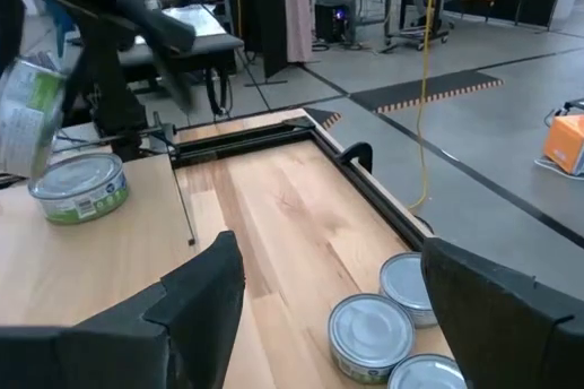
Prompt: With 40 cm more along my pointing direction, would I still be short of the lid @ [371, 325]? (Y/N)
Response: N

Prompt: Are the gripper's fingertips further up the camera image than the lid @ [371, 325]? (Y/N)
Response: Y

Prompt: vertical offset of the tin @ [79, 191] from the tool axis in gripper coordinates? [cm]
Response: down by 6.3

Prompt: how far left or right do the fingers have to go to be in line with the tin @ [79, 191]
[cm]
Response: left by 21.4

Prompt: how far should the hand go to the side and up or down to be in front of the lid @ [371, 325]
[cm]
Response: right by 5.9; down by 20.5

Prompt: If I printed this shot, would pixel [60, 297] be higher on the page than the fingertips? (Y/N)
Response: N

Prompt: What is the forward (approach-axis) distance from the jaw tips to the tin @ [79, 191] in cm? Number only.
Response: 21.3

